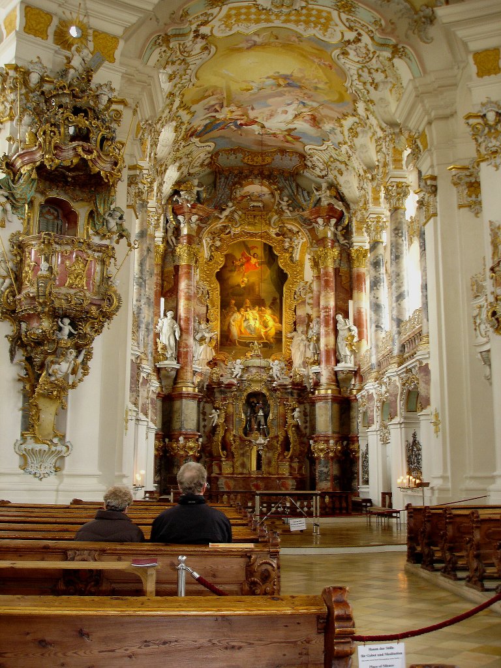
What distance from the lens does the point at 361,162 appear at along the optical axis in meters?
20.8

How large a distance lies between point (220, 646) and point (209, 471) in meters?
20.7

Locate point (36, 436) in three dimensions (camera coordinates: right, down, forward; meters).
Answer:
(-2.82, 1.35, 9.33)

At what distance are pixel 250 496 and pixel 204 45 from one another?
1244cm

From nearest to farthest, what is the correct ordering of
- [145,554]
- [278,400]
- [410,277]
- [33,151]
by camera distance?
[145,554], [33,151], [410,277], [278,400]

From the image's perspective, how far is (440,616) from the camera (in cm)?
621

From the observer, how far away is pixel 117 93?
11.0 m

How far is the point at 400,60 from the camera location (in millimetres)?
14422

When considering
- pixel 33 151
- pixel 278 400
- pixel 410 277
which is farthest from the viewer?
pixel 278 400

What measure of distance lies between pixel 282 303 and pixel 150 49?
12262 mm

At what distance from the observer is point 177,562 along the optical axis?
4113 mm

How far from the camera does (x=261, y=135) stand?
71.5 ft

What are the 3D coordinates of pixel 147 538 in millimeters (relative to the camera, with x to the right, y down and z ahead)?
(-802, 1596, 5531)

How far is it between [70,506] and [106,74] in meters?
6.58

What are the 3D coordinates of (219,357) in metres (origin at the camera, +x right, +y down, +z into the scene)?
(-1.05, 0.81, 24.00)

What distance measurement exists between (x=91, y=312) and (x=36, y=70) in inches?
133

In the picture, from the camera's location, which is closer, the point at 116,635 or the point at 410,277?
the point at 116,635

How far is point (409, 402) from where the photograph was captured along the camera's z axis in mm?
16859

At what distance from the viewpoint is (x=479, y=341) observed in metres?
11.5

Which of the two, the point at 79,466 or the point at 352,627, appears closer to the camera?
the point at 352,627

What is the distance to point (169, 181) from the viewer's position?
22.4 meters

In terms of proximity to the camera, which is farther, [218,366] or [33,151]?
[218,366]

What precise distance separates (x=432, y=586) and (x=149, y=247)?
43.3 ft
